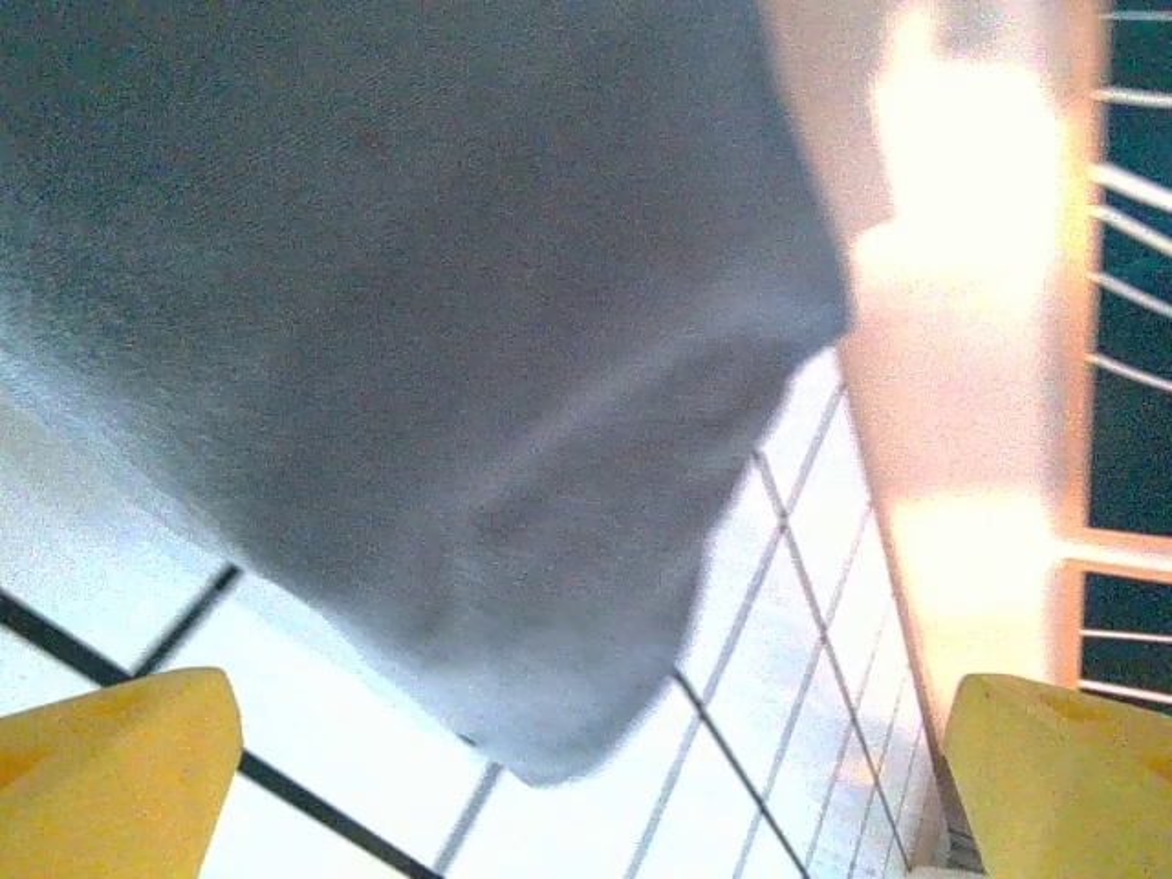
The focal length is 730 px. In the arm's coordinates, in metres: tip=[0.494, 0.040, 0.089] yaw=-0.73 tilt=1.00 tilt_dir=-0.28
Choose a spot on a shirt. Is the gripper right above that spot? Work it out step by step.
Shirt: at (423, 312)
Where the gripper would land: (352, 628)
Offset right in the image ≈ 0.014 m
Offset up in the image ≈ 0.054 m
Image right, in the arm's axes = (cos(yaw), sin(yaw)) = (cos(-0.73), sin(-0.73)) = (0.745, -0.667)
Image up, in the arm's axes = (-sin(yaw), cos(yaw)) = (0.667, 0.745)
Move = offset right × image right + offset up × image up = 0.014 × (0.745, -0.667) + 0.054 × (0.667, 0.745) = (0.046, 0.031) m
Target = tip + move = (0.494, 0.040) + (0.046, 0.031) = (0.540, 0.071) m
Distance to move = √(0.046² + 0.031²) = 0.055 m
Lined up (within 0.02 m)? 0.055 ≥ 0.02, so no
